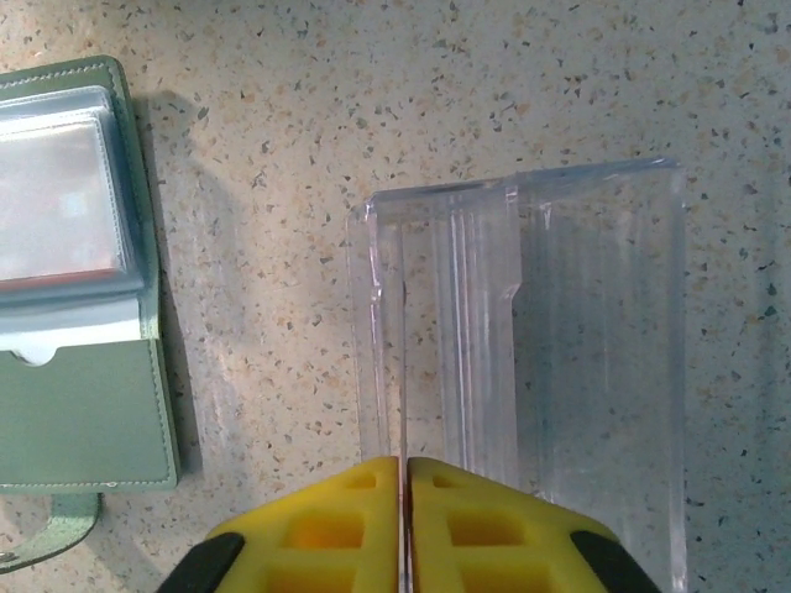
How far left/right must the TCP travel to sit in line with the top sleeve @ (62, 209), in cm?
12.1 cm to the left.
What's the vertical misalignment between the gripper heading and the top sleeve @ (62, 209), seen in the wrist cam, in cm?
2.6 cm up.
